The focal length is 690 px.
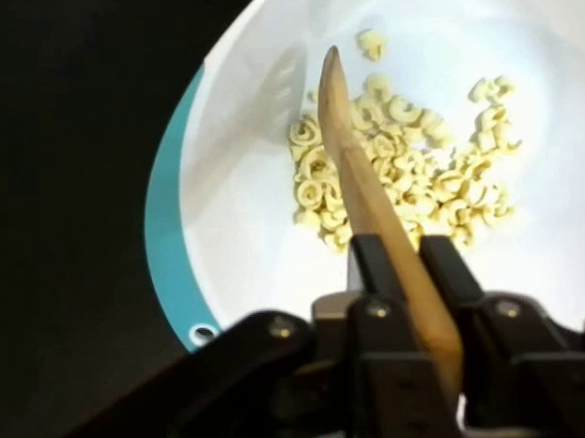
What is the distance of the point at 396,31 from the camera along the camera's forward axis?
430 mm

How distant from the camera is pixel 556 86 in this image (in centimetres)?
43.8

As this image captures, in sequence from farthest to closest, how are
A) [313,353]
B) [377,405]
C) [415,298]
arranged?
[415,298] > [313,353] > [377,405]

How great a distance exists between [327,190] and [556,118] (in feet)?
0.508

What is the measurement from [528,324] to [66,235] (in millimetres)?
404

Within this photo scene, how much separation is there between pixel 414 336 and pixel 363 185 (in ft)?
0.269

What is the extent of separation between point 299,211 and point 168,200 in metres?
0.147

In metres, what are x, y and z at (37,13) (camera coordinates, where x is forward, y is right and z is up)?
(0.415, -0.154, 0.124)

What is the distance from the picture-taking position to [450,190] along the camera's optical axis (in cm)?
44.8

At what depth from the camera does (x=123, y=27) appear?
1.386ft

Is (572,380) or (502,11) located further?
(502,11)

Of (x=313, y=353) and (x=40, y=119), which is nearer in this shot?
(x=313, y=353)

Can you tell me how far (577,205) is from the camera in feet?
1.401

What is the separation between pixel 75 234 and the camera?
18.76 inches

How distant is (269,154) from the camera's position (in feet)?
1.374

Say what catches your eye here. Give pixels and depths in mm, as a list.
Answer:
- wooden spoon (372, 197): 190 mm

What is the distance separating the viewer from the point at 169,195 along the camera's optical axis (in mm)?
297

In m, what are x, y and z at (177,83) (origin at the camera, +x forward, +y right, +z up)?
(0.440, -0.073, 0.087)
